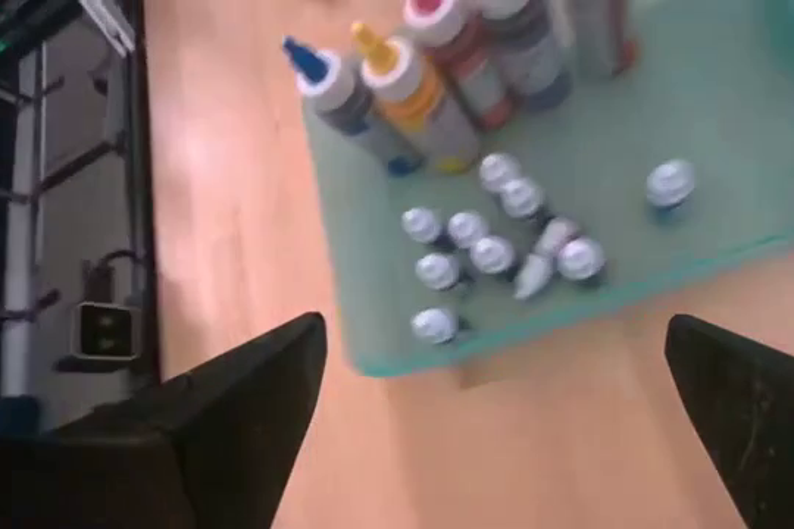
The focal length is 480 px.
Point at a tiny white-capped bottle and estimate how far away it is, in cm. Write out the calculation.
Position in the image: (466, 228)
Endpoints: (451, 238), (482, 216)
Size in pixels = √((482 - 451)² + (238 - 216)²) = 38 px
Actual size ≈ 2.0 cm
Distance = focal length · actual size / size in pixels = 480 · 2.0 / 38 = 25.3 cm
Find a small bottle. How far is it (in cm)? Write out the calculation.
Position in the image: (447, 28)
Endpoints: (442, 71), (486, 39)
Size in pixels = √((486 - 442)² + (71 - 39)²) = 54 px
Actual size ≈ 2.7 cm
Distance = focal length · actual size / size in pixels = 480 · 2.7 / 54 = 24.0 cm
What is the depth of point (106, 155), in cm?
44.0
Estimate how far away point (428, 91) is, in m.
0.235
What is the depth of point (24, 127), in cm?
50.0
